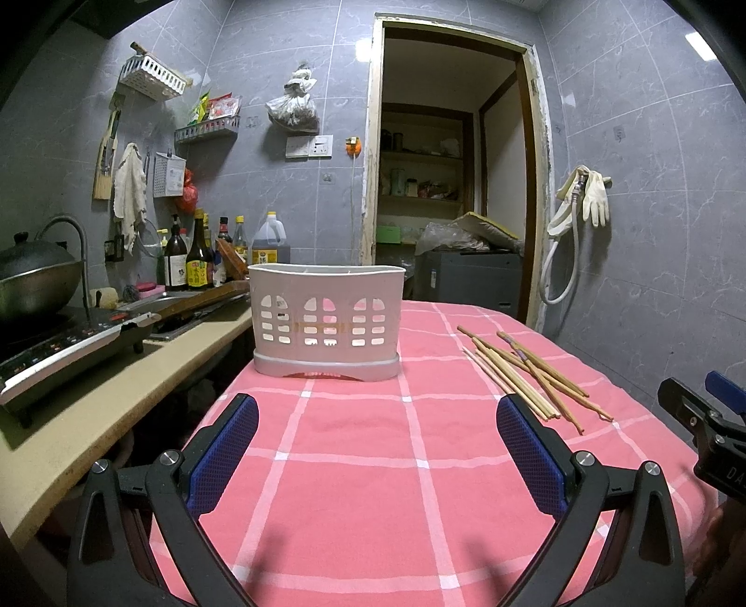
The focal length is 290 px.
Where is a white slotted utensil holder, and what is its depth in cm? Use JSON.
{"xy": [326, 320], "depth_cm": 31.1}
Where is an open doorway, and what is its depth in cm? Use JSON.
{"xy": [447, 186], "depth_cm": 213.2}
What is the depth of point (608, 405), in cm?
24.1
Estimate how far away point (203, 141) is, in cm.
83.9
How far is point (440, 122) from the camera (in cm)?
198.2
